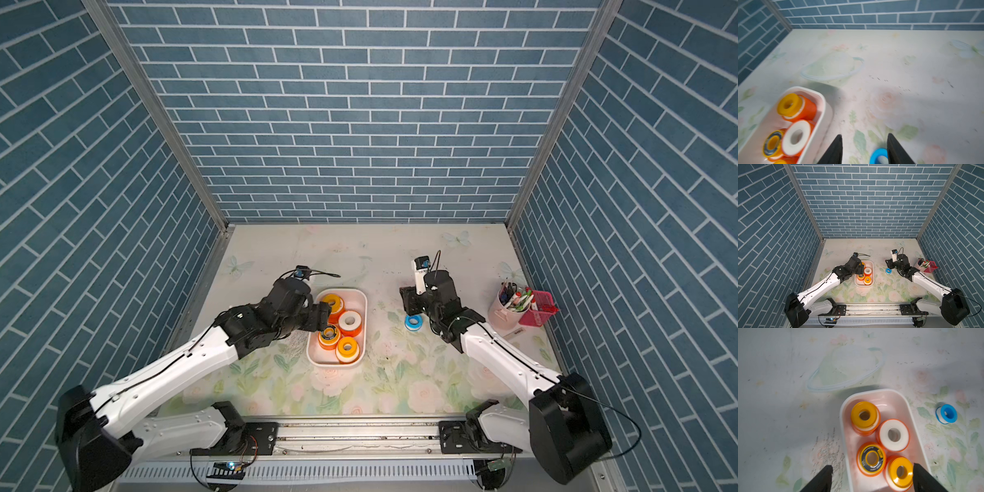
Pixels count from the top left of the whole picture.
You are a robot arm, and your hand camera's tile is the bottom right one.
[request] How far should I advance the hand so its fingertips are level with the blue roll near (x=948, y=413)?
[reply] 21.0 centimeters.
[request] Say whether the arm needs to shift left or right to align with the blue roll near (x=948, y=413).
[reply] That's right.
[request] how far ahead of the gripper tips is the yellow-black roll near (x=871, y=457) along its axis
[reply] About 9.7 centimeters along the axis.
[request] What's the lateral misalignment of the yellow-black roll near (x=871, y=457) relative to the jaws?
[reply] Around 0.1 centimeters to the left.
